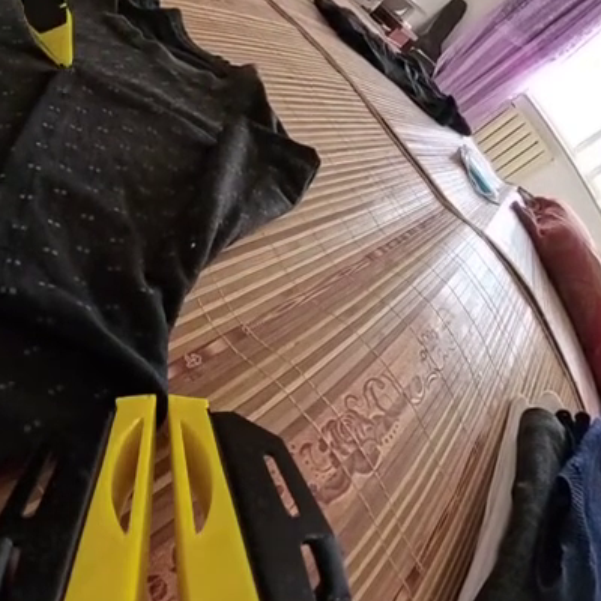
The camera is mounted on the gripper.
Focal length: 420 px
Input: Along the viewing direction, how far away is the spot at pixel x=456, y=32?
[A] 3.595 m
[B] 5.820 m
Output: A
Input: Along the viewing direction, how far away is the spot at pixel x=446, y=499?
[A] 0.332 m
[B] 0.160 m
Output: A
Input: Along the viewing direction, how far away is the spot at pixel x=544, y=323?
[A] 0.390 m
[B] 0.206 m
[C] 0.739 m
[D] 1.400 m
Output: C
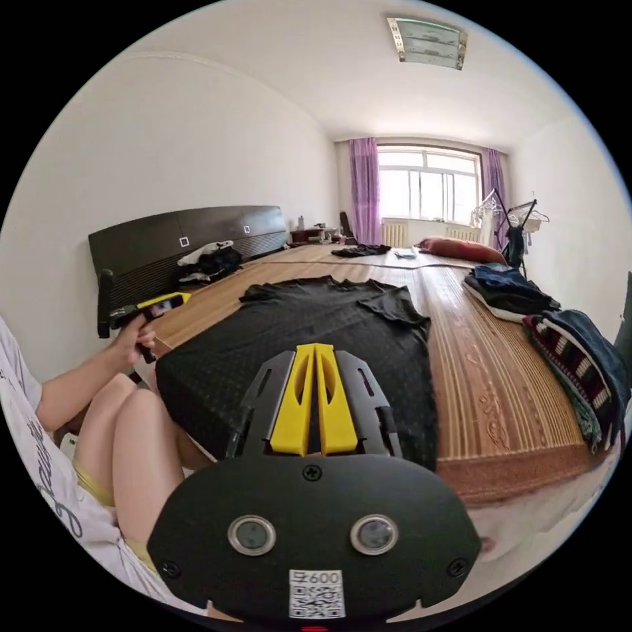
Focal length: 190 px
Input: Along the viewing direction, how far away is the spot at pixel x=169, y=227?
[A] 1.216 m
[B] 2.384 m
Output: A
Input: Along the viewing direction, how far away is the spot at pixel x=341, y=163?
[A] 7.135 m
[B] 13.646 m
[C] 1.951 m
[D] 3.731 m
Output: D
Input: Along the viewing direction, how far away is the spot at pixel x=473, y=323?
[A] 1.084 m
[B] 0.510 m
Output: B
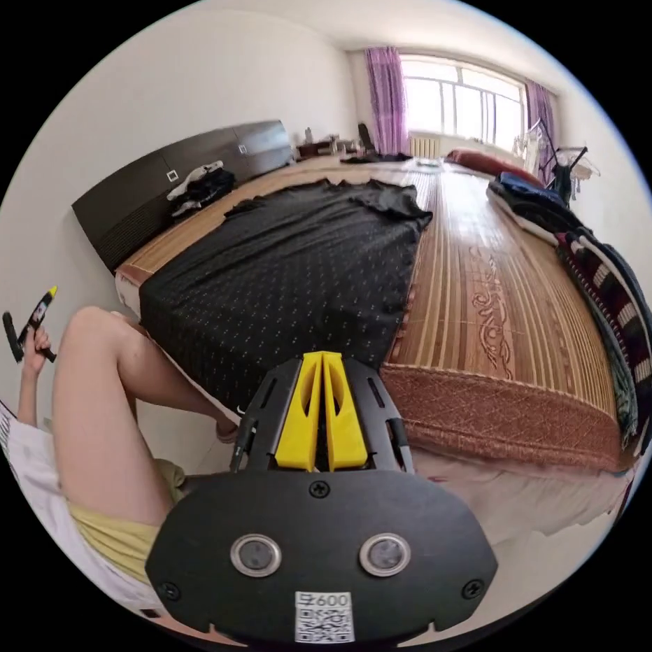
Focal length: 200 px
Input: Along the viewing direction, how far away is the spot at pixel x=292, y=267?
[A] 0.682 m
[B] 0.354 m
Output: B
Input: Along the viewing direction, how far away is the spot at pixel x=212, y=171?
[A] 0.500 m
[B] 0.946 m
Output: B
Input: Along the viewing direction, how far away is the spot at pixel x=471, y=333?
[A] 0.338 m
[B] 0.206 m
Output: B
